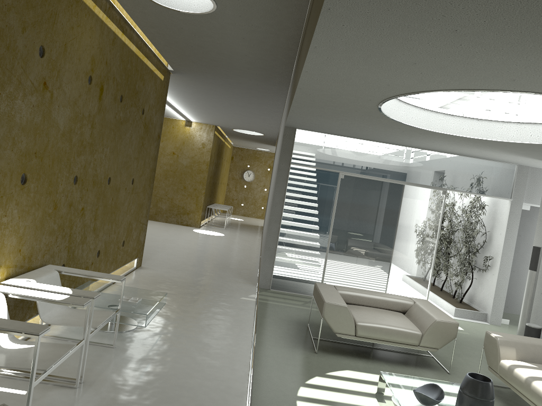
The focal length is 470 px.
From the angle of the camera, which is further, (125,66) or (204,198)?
(204,198)

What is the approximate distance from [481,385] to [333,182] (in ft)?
15.0

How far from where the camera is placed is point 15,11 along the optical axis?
3203mm

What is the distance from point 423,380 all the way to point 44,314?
328 cm

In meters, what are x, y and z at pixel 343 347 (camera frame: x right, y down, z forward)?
(0.84, 1.66, 5.42)

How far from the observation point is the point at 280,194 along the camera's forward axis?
7.72m

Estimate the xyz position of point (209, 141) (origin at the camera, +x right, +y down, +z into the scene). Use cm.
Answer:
(-194, -194, 1479)

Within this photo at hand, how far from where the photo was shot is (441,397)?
3.70 meters

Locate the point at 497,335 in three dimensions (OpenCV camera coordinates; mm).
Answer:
(2286, 1341, 4730)

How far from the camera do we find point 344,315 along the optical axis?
5022mm

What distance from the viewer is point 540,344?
4.67 meters

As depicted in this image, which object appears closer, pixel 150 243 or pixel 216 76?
pixel 216 76

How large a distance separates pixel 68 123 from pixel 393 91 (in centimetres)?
295

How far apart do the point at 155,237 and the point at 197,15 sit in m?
7.53

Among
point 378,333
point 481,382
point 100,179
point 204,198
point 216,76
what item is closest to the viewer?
point 481,382

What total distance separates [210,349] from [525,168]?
606 cm

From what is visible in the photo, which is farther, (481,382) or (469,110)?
(469,110)

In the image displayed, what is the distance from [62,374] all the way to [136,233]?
3.79 meters

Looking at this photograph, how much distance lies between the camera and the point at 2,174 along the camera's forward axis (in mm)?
3372

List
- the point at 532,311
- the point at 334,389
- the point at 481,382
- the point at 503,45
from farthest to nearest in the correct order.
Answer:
the point at 532,311, the point at 334,389, the point at 481,382, the point at 503,45

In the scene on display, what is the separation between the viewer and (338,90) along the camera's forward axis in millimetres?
4458

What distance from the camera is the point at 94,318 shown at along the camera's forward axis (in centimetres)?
392

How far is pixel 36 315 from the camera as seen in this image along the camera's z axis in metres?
4.33
